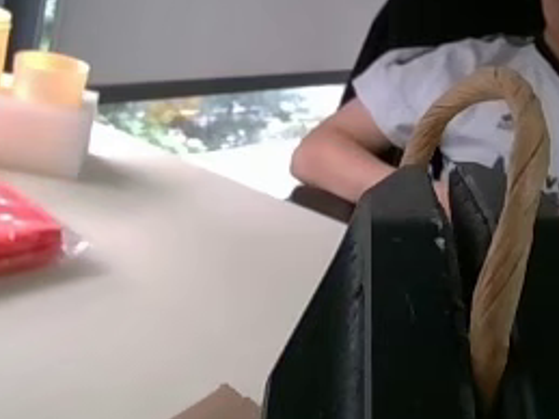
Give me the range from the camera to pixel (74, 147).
722 mm
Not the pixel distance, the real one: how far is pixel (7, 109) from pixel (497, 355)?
674 mm
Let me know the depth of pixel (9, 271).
553 mm
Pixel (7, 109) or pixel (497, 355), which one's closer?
pixel (497, 355)
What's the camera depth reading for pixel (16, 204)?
591 mm
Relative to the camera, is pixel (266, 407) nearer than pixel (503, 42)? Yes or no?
yes
